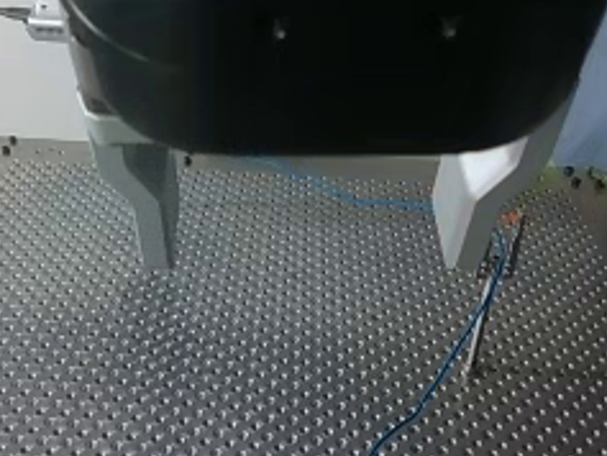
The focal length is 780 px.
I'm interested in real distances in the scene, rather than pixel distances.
As the crow flies, the point at [49, 275] to the point at [234, 308] is 19.8 centimeters.
Comparing how far the point at [96, 244] and the point at [78, 157] are from the camera, the farther is the point at [78, 157].
The point at [234, 308] lies at roughly 76.6 centimeters from the camera.
The Euclidean distance from the point at [398, 262] to the point at [385, 211] measures 10.4 centimeters.
In terms of distance to the camera, between the point at [398, 301] and the point at [385, 211] the larger belongs to the point at [385, 211].
Measured from the camera, the point at [49, 275] is 79.0 centimeters away.
The camera sees the point at [398, 262] at a depth of 85.2 centimeters.
